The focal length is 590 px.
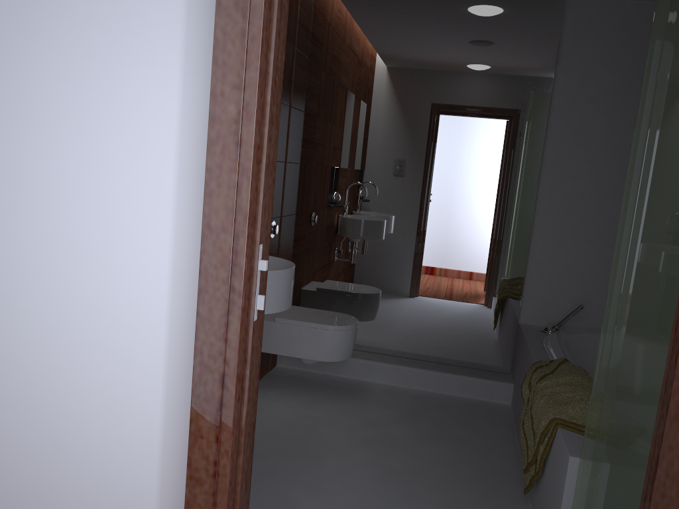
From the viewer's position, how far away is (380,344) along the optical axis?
12.2 feet

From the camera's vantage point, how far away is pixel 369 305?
3.71 metres

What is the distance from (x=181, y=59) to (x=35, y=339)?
61 centimetres

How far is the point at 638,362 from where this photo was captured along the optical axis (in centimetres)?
148

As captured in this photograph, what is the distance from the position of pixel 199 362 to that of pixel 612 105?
306 cm

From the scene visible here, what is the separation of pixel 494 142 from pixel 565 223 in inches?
24.8

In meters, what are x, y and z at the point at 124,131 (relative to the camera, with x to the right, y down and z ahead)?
(-0.39, -0.22, 1.06)

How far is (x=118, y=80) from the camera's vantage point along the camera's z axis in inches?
41.2

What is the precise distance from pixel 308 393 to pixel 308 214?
1.11 m

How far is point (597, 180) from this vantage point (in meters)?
3.36

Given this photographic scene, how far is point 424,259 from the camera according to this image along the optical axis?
11.8ft

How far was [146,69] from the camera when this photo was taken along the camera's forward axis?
40.7 inches

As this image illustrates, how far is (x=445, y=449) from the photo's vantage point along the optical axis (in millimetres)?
2789

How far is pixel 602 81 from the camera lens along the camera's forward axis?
3.29 m

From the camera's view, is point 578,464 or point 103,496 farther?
point 578,464

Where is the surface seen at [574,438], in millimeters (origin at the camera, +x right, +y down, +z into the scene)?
(787, 616, 1970)

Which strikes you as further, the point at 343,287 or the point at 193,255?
the point at 343,287

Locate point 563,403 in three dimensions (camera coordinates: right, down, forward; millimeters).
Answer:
(838, 558, 2194)

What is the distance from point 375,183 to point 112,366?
104 inches

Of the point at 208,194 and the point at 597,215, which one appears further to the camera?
the point at 597,215

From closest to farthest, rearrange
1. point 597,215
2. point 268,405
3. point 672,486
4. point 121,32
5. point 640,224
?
point 672,486, point 121,32, point 640,224, point 268,405, point 597,215

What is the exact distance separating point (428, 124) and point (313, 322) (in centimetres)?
136

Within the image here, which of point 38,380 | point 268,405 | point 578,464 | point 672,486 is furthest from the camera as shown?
point 268,405
